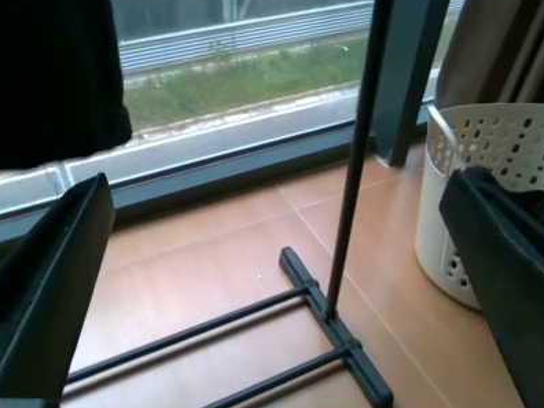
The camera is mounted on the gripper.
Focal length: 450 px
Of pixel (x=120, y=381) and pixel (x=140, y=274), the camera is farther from pixel (x=140, y=274).
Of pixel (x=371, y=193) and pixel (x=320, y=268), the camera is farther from pixel (x=371, y=193).
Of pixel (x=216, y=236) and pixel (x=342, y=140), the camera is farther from pixel (x=342, y=140).
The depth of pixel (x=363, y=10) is 112.5 cm.
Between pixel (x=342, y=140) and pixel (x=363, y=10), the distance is 32.9 cm.
